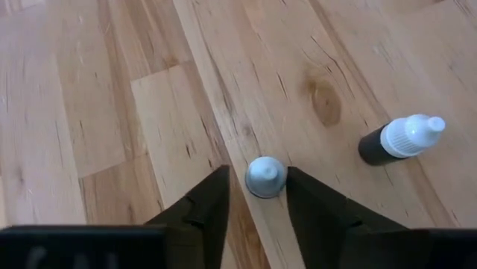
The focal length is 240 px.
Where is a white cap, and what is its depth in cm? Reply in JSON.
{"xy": [265, 176], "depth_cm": 9.7}
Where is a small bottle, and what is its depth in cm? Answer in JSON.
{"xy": [401, 139], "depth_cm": 10.2}
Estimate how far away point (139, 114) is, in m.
0.149
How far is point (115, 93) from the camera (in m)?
0.154
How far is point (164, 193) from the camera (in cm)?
13.6
